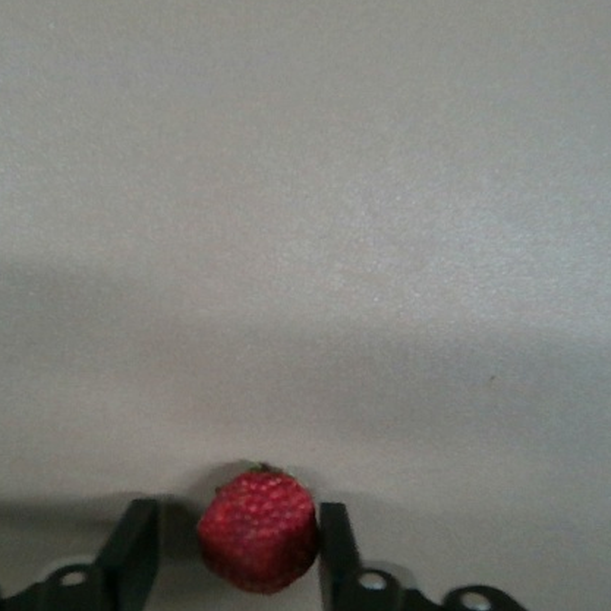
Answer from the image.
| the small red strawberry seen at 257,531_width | 0.029 metres. |
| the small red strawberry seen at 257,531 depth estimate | 0.139 metres. |
